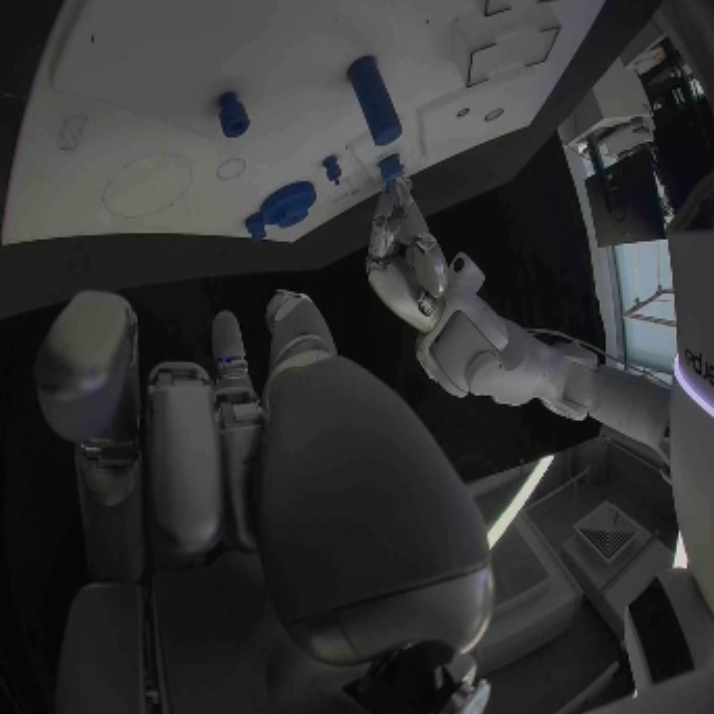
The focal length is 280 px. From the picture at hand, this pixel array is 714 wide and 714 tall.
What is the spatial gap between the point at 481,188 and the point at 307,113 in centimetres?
63.5

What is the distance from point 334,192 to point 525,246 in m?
0.92

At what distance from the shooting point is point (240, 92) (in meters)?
0.10

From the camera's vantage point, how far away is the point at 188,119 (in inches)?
3.89

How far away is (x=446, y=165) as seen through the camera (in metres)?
0.39

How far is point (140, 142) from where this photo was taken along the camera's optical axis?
104mm

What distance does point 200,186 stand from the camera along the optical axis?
0.574 ft

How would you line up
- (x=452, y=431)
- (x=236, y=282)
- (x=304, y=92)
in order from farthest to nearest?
(x=452, y=431)
(x=236, y=282)
(x=304, y=92)

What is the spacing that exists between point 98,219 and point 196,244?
0.467 ft

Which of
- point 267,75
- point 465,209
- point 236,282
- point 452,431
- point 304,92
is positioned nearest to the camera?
point 267,75

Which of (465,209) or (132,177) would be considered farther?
(465,209)

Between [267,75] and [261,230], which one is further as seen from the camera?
[261,230]

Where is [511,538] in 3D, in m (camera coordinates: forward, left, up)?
(2.160, -1.443, -1.251)

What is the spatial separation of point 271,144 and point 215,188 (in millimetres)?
67

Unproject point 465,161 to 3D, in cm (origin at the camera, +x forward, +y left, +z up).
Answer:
(39.6, -18.0, 24.5)

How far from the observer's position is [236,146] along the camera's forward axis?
13.9 cm

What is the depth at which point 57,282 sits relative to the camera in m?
0.15

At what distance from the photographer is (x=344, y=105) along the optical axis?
0.15 m

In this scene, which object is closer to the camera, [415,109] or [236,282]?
[415,109]

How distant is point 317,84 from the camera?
122 mm

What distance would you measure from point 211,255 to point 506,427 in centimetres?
135.1

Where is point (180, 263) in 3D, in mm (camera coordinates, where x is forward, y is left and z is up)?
(287, 211, 96)

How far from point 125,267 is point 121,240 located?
6.0cm
